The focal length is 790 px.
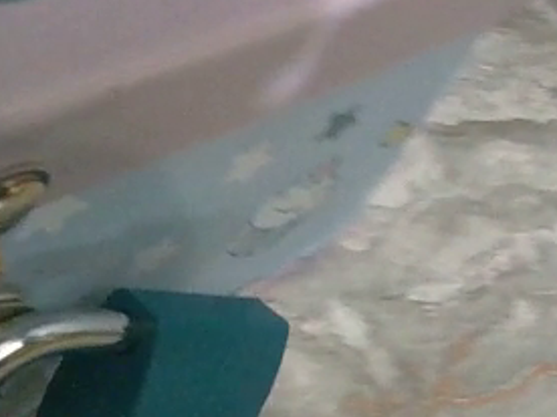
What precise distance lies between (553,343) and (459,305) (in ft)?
0.066

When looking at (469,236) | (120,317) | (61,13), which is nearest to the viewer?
(61,13)

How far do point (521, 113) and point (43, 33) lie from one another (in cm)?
14.3

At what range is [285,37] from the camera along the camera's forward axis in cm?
6.2

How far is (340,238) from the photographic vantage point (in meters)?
0.141

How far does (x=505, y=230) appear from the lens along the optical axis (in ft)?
0.509

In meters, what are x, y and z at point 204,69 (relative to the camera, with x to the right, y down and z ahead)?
(-0.005, -0.010, 0.058)

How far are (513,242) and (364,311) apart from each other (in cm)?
3.8

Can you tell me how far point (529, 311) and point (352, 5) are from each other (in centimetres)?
9.9

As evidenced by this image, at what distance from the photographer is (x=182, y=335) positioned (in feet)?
0.264

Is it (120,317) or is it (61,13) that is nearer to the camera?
(61,13)

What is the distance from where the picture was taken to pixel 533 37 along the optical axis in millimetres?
192

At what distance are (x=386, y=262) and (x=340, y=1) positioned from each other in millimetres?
85

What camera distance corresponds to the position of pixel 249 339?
0.290 ft

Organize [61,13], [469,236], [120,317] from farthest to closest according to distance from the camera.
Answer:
[469,236]
[120,317]
[61,13]

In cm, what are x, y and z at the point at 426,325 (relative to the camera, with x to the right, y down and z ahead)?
(2.6, 2.1, 13.8)

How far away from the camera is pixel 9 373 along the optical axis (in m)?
0.069

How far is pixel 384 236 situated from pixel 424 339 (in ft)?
0.069

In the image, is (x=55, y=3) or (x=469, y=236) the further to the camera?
(x=469, y=236)

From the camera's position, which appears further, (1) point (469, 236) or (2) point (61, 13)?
(1) point (469, 236)

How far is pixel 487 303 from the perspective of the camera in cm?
14.4

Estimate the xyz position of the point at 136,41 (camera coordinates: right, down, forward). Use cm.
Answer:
(-0.9, -1.1, 5.3)

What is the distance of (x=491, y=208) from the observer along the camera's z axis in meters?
0.157
